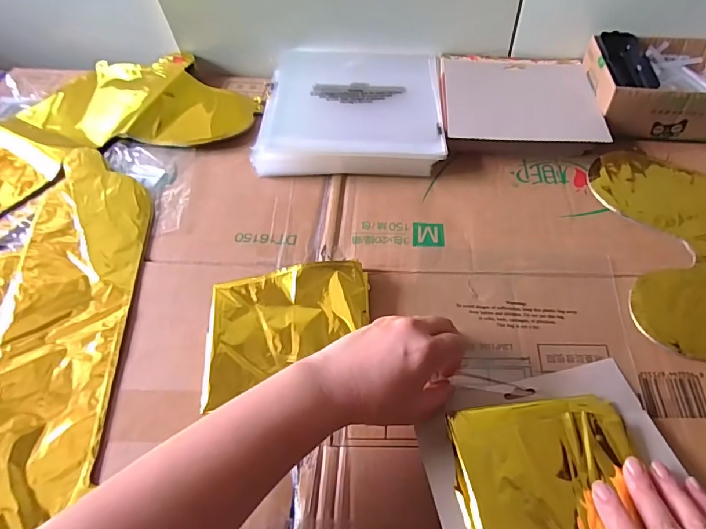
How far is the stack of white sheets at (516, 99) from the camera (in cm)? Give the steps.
Edge pixels: (444, 105), (601, 110)
Physical size ≈ 20.1 cm
Size in pixels = √((601 − 444)² + (110 − 105)²) = 157 px
Focal length ≈ 440 px
Depth = focal length × physical size ÷ size in pixels = 440 × 20.1 ÷ 157 = 56.3 cm
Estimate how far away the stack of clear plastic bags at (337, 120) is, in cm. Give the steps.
Edge pixels: (252, 148), (448, 148)
Physical size ≈ 25.1 cm
Size in pixels = 448 − 252 = 196 px
Depth = focal length × physical size ÷ size in pixels = 440 × 25.1 ÷ 196 = 56.3 cm
